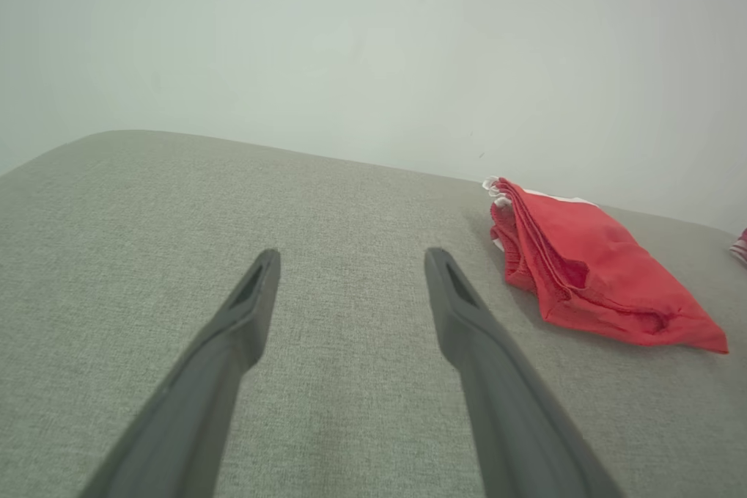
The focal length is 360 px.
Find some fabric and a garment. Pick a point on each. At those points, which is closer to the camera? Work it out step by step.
Fabric: at (56, 284), depth ≈ 22.5 cm
Garment: at (607, 291), depth ≈ 25.2 cm
Compare the depths: 22.5 < 25.2
Closer to the camera: fabric
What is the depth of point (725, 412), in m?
0.23
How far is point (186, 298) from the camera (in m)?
0.23
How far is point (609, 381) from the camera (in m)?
0.24
